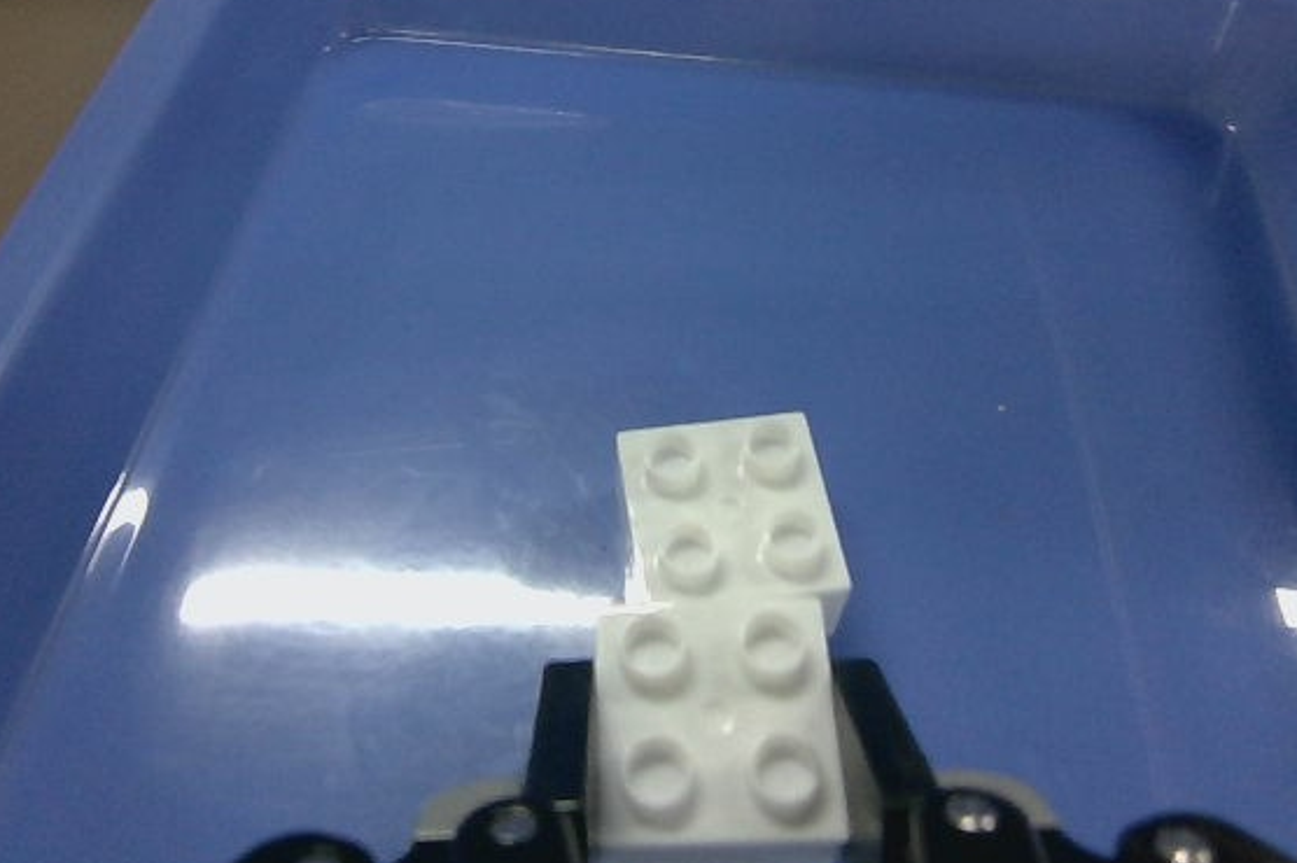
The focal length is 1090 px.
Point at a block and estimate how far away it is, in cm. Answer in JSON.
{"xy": [726, 495], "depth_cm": 17.3}
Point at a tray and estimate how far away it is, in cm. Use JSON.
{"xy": [456, 180], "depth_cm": 24.1}
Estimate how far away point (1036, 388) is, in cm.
20.9
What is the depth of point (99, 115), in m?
0.21
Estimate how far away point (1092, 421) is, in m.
0.20
